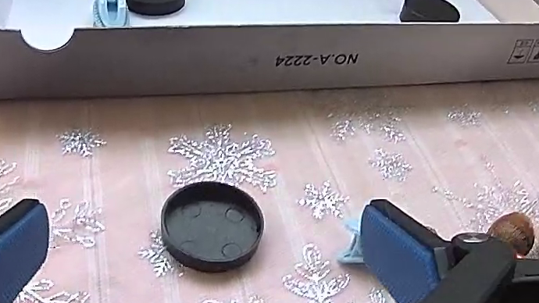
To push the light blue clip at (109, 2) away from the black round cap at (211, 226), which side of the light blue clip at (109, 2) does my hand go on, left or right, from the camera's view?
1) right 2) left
1)
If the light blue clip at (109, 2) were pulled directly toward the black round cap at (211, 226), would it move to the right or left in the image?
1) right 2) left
1)
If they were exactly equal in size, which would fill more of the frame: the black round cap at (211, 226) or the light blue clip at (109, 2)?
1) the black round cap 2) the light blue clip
1)
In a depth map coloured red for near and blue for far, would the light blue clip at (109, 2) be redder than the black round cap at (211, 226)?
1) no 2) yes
1)
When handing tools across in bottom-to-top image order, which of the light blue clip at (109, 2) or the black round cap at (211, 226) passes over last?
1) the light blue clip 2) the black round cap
1)
